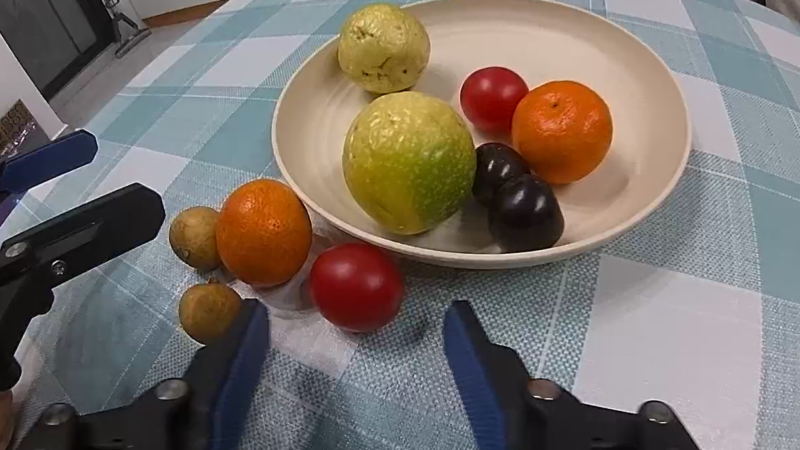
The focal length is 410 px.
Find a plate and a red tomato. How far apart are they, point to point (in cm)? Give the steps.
Plate: pixel (547, 40), depth ~ 20.8 cm
Red tomato: pixel (355, 284), depth ~ 12.2 cm
Difference across the image ~ 16.9 cm
Depth difference = 20.8 - 12.2 = 8.6 cm
Total distance = sqrt(difference across the image**2 + depth difference**2) = sqrt(16.9**2 + 8.6**2) = 19.0 cm
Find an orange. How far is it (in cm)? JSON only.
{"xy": [562, 124], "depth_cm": 12.8}
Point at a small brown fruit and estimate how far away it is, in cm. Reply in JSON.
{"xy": [193, 239], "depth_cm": 15.8}
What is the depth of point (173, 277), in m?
0.179
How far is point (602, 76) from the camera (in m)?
0.179
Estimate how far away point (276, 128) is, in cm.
18.2
